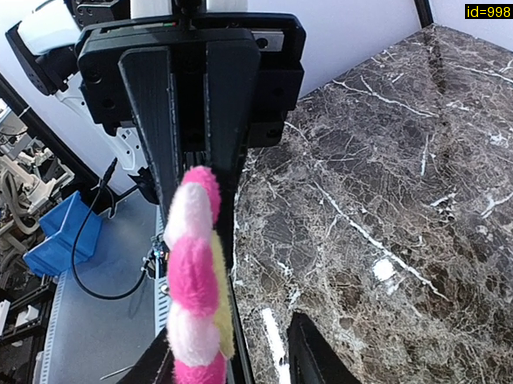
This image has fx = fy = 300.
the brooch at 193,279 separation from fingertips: 2 inches
